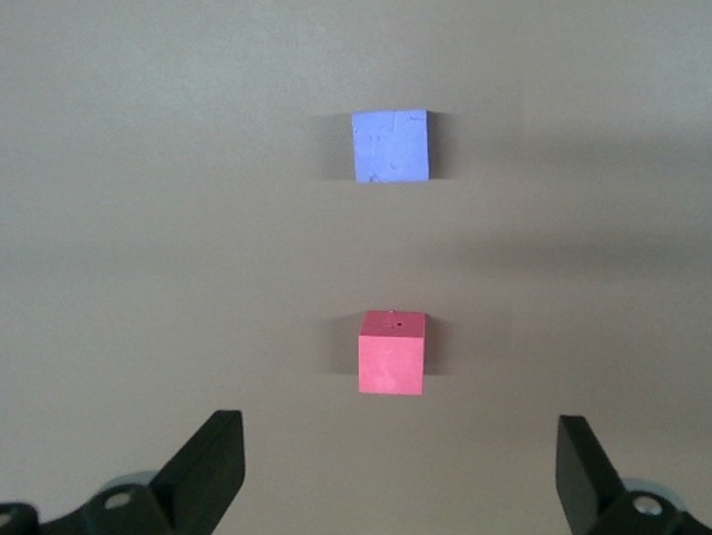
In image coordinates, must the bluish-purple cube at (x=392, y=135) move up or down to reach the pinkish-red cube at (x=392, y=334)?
down
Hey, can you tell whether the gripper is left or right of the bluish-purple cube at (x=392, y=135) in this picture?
right
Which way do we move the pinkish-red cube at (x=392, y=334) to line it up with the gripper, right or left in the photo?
right
